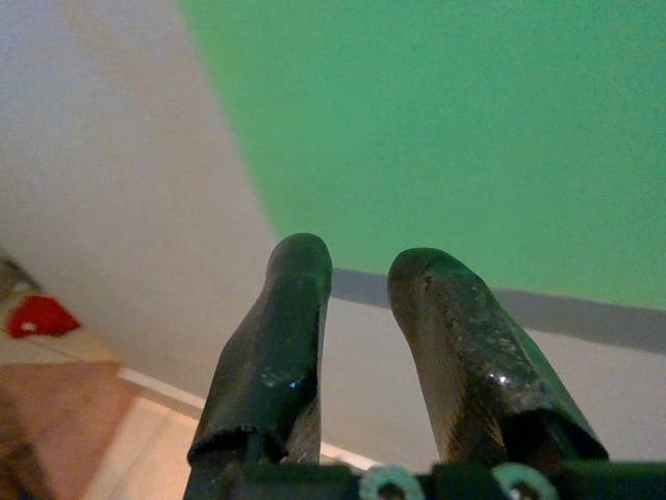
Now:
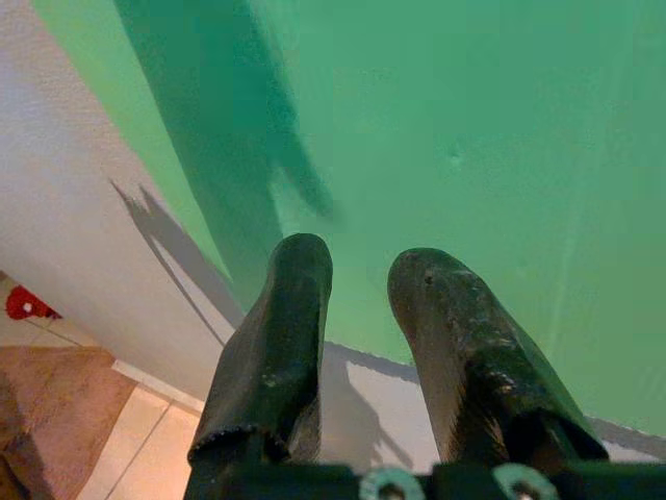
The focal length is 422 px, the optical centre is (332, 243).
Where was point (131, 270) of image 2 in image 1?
[170, 242]
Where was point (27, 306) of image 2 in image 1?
[28, 326]
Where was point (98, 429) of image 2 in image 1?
[100, 436]
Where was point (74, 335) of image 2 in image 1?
[75, 349]
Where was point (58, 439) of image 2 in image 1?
[60, 447]
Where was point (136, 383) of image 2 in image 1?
[138, 390]
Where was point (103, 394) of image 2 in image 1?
[105, 402]
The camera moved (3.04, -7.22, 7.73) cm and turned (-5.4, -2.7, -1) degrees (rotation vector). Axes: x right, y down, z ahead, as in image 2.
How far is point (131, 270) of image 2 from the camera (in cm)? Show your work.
Match in image 1: (170, 242)
Lens distortion: small
Without the rotation = (170, 242) rotated by (5.4, 2.7, 1) degrees = (192, 200)
Parallax in y = 200 - 270 = -70 px
Pixels from centre = 200 - 243 = -43 px
Depth = (focal length × move down - pixels from centre × move ahead) / parallax = (422 × (-7.22) - (-43) × 7.73) / (-70) = (-3046.84 - (-332.39)) / (-70) = -2714.45 / (-70) = 38.8 cm
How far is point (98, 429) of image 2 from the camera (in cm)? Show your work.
Match in image 1: (100, 436)
Lens distortion: small
Without the rotation = (100, 436) rotated by (5.4, 2.7, 1) degrees = (130, 382)
Parallax in y = 382 - 429 = -47 px
Pixels from centre = 382 - 243 = 139 px
Depth = (focal length × move down - pixels from centre × move ahead) / parallax = (422 × (-7.22) - 139 × 7.73) / (-47) = (-3046.84 - 1074.47) / (-47) = -4121.31 / (-47) = 87.7 cm
